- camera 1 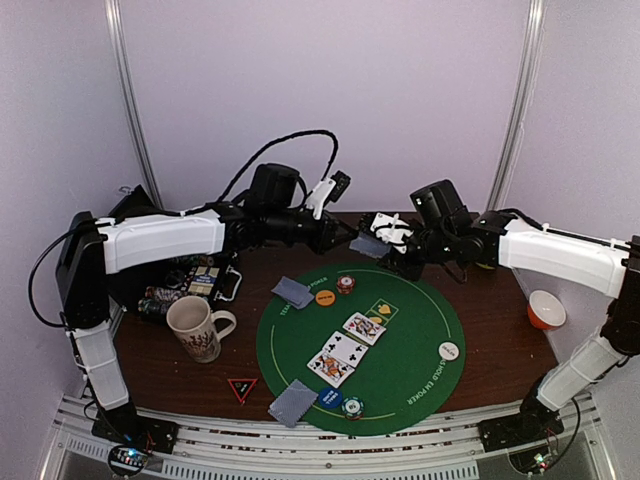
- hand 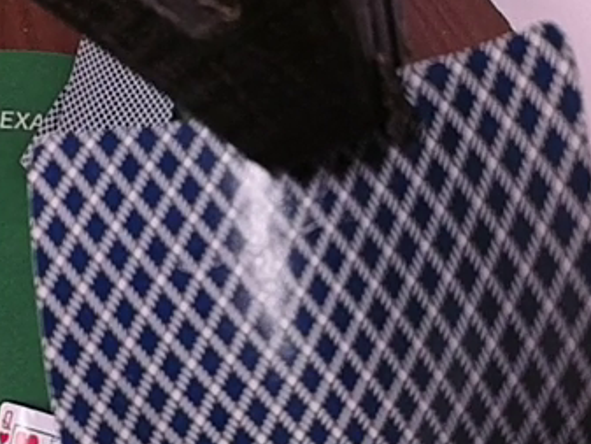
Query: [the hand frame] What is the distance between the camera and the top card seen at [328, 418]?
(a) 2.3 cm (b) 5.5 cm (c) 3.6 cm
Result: b
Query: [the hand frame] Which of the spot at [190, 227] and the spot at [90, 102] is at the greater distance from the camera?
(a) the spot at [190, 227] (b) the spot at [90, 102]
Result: b
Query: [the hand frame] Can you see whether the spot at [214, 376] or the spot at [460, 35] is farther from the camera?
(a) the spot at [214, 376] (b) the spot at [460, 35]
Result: b
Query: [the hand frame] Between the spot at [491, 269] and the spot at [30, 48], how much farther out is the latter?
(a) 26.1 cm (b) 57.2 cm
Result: a
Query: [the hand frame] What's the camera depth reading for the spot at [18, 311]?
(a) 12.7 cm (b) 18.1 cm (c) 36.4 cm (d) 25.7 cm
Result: d
